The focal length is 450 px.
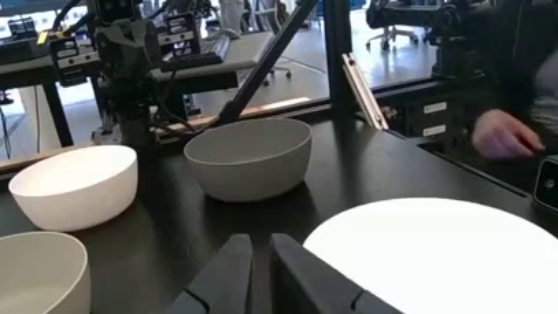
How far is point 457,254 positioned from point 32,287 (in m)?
0.363

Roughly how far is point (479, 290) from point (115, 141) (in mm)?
592

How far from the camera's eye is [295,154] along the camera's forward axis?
0.516m

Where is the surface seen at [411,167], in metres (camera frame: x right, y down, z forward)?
(0.162, 0.015, 0.575)

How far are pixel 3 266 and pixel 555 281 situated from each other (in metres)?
0.425

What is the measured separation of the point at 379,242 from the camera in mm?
361

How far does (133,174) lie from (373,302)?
50.4cm

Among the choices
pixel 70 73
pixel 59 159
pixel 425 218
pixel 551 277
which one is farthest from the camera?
pixel 59 159

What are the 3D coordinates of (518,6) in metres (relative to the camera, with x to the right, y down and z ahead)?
(0.381, -0.241, 0.780)

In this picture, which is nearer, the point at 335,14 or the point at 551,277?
the point at 551,277

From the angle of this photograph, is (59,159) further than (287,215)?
Yes

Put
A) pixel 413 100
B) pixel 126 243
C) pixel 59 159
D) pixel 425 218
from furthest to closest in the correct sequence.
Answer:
pixel 413 100 > pixel 59 159 > pixel 126 243 > pixel 425 218

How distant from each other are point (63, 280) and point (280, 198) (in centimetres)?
26.1

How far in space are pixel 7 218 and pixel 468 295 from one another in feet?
1.835

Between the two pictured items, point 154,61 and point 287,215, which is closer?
point 287,215

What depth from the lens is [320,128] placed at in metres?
0.763

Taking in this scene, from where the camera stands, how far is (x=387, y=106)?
0.858 m

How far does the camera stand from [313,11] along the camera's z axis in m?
0.810

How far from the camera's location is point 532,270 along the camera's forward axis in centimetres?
29.1

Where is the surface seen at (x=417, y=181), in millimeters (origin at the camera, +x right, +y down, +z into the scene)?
(157, 29, 536)

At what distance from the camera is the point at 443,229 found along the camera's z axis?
0.349 m

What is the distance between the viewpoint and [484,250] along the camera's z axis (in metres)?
0.319

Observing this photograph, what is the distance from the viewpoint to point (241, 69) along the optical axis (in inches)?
44.09
